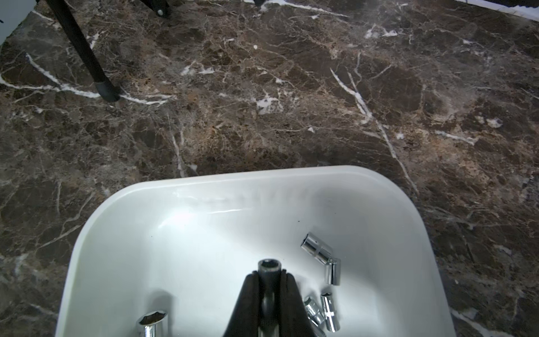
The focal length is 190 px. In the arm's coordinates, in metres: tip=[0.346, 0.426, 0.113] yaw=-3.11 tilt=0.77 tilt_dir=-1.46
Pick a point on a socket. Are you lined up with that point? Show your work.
Socket: pixel (270, 268)
Spot straight below the gripper: (268, 280)
Offset right in the picture ≈ 0.002 m
Offset up in the picture ≈ 0.007 m
Picture right, in the arm's axes = (cos(yaw), sin(yaw)) = (cos(-3.11), sin(-3.11)) = (-1.000, -0.032)
Picture up, in the arm's axes = (-sin(yaw), cos(yaw)) = (0.032, -1.000)
Move = offset right · picture right + offset up · picture up = 0.002 · (-1.000, -0.032) + 0.007 · (0.032, -1.000) = (-0.002, -0.007) m
Goal = tip + move = (0.346, 0.426) + (-0.002, -0.007) = (0.344, 0.419) m
Distance to move = √((-0.002)² + (-0.007)²) = 0.007 m
Lined up (within 0.02 m)? 0.007 < 0.02, so yes
